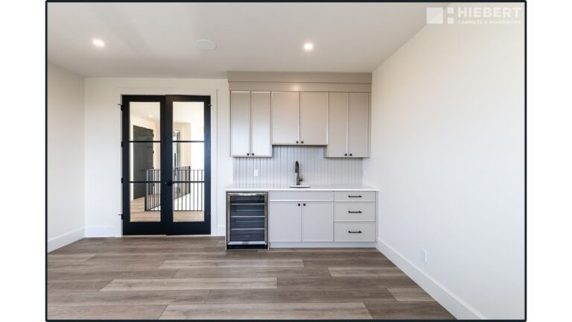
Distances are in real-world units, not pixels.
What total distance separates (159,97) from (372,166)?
3619 millimetres

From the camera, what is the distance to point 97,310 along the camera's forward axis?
2041mm

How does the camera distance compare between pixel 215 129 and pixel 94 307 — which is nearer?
pixel 94 307

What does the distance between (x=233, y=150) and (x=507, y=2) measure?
3.23m

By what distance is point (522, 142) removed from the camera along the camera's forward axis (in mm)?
1404

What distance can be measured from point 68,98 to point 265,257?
3.81 metres

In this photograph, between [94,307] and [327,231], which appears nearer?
[94,307]

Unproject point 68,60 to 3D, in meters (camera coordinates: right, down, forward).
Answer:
(-2.93, -1.35, 3.18)

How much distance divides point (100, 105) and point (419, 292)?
5.13m

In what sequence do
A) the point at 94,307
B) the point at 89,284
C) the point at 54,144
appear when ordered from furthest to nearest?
the point at 54,144
the point at 89,284
the point at 94,307

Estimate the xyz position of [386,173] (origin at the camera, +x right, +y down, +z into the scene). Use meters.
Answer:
(1.35, 0.16, 3.17)

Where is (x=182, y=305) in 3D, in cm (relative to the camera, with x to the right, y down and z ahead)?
(-91, 127, 209)

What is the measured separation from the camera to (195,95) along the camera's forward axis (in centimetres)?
395

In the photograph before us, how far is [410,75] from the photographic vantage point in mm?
2588

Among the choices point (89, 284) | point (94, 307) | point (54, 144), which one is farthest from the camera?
point (54, 144)

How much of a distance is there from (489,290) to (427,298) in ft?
2.21

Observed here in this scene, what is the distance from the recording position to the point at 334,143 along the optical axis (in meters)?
3.71

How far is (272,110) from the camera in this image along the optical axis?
3.67 m

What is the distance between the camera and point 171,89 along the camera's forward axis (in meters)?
3.92

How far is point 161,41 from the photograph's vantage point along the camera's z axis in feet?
8.63

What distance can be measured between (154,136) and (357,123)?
3321mm

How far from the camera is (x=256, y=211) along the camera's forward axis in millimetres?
3467

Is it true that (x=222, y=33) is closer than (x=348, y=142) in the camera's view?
Yes
